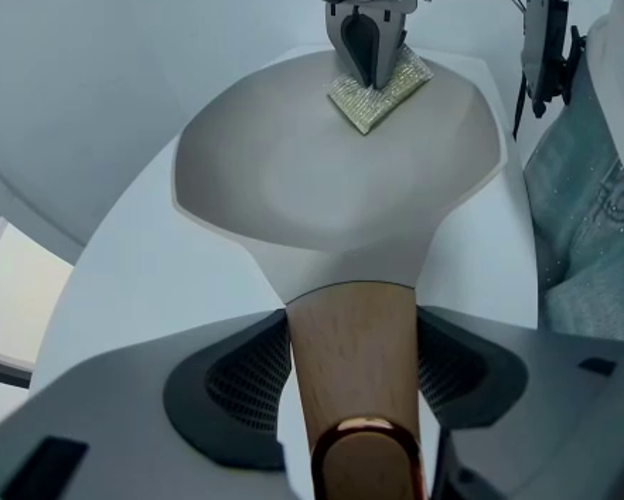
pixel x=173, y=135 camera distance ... 107 cm
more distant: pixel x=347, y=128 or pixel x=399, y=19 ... Pixel x=347, y=128
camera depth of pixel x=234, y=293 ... 23 cm
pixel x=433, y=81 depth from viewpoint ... 18 cm
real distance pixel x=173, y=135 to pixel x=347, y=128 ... 130 cm
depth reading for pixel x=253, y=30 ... 51 cm
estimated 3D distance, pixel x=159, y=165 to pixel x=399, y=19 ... 45 cm
